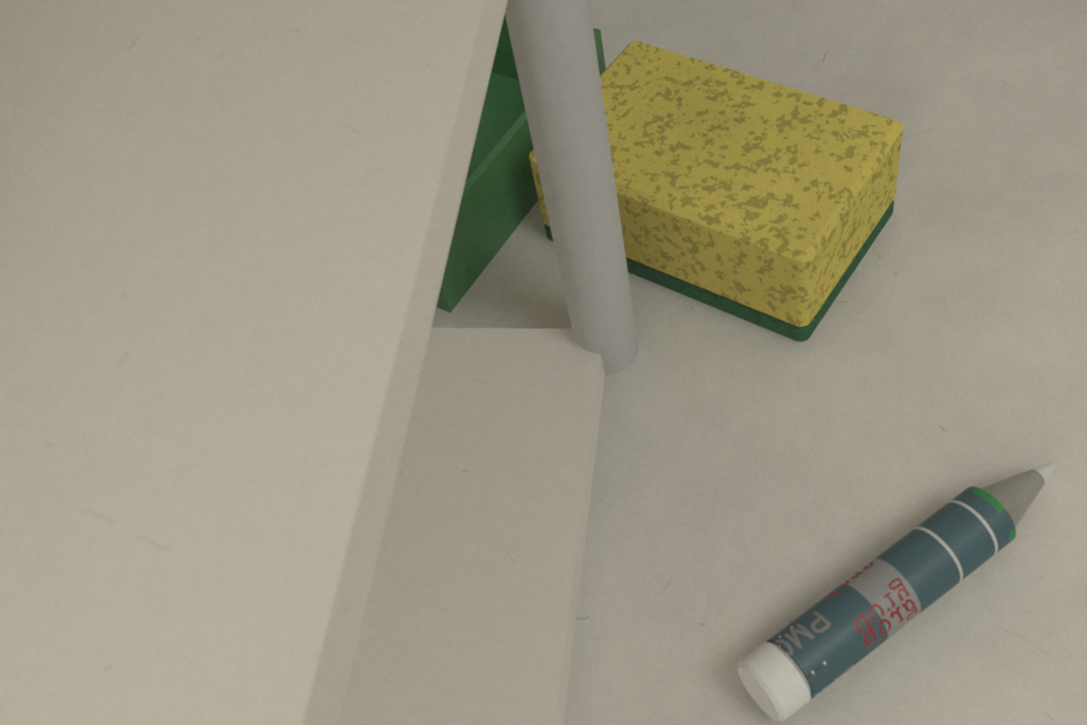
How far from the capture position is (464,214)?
0.348 metres

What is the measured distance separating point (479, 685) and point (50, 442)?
0.487ft

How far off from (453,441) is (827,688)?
116mm

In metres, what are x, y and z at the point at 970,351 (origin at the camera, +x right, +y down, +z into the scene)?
(0.119, -0.003, 0.323)

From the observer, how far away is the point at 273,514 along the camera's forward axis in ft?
0.461

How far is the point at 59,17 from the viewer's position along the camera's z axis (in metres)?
0.213

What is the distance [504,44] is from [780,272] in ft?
0.493

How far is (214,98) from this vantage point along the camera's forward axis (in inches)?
7.54

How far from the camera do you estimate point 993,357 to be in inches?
12.64

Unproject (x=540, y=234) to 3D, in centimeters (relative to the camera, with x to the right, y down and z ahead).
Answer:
(-0.1, -4.1, 37.5)

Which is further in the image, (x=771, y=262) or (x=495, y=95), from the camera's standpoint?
(x=495, y=95)

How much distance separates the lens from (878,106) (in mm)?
387

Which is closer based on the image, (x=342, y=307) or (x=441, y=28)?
(x=342, y=307)

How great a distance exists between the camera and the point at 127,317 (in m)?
0.164

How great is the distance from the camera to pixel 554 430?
316 mm

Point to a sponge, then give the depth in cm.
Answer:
(742, 186), 32.3 cm

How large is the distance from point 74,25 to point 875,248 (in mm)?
234

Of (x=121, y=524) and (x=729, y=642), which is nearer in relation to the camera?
(x=121, y=524)
